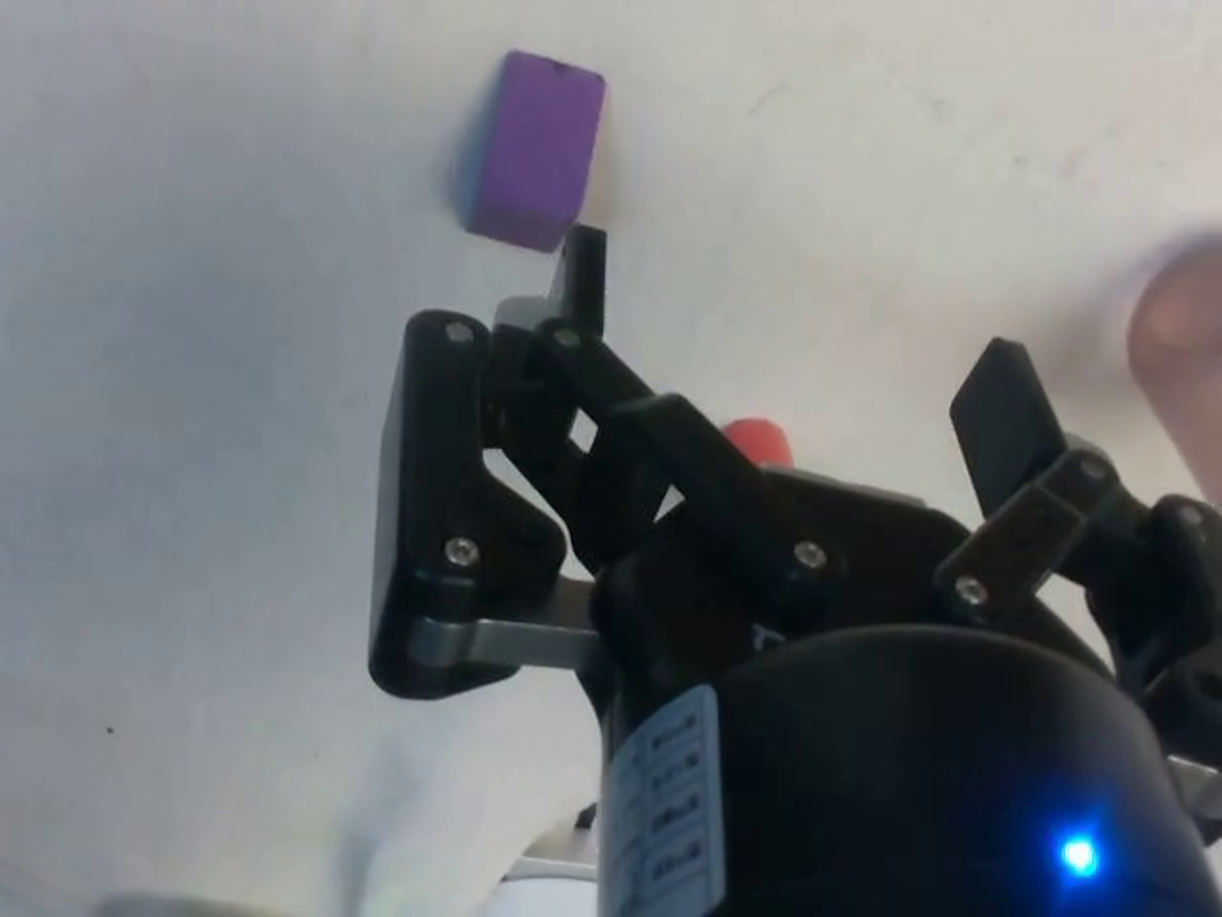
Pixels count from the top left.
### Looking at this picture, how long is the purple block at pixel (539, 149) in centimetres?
Around 5.5 cm

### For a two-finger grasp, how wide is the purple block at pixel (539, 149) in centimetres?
Around 2.9 cm

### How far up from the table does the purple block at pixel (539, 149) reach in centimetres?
Around 3.1 cm

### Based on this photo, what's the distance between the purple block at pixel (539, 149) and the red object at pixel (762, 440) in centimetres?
Around 13.3 cm

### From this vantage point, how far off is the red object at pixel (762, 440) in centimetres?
Around 40.6 cm

